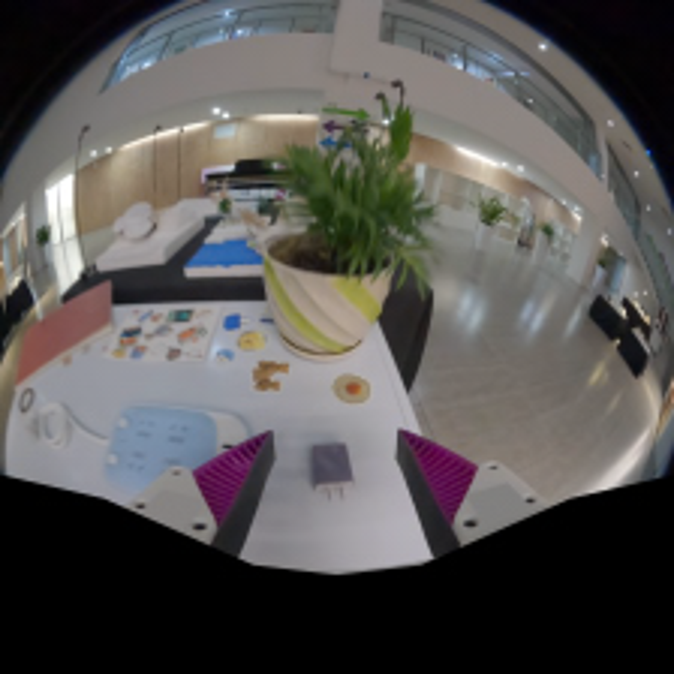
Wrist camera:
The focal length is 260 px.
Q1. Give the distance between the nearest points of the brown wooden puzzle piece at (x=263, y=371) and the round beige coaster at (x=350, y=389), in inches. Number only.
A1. 3

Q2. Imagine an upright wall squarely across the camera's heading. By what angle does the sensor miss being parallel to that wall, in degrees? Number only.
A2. 37

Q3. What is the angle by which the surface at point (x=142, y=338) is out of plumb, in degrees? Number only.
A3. 89

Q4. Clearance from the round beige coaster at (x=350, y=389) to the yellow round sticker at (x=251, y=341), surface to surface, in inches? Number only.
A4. 5

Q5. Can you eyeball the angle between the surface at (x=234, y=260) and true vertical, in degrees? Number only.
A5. 86

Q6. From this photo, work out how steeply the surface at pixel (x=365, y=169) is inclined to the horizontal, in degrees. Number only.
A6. 42

